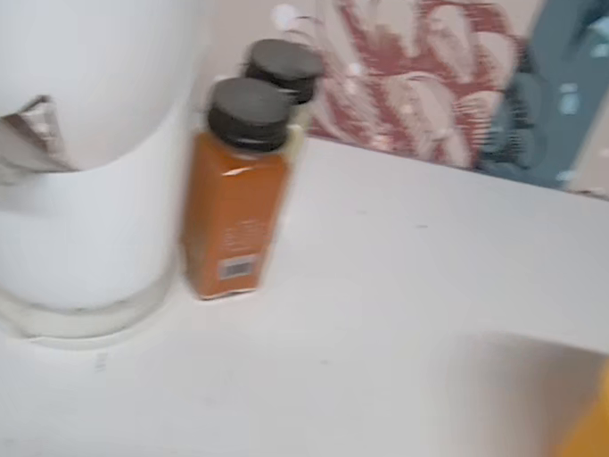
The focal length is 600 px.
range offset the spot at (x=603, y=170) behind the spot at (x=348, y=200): 12.6 centimetres.
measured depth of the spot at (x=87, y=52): 29.7 centimetres.
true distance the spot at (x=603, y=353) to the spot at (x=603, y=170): 22.2 centimetres.
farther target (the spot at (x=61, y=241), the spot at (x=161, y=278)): The spot at (x=161, y=278).
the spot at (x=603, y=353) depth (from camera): 40.4 centimetres.
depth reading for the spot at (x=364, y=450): 29.5 centimetres.
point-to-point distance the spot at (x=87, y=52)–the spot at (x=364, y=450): 22.8 centimetres.
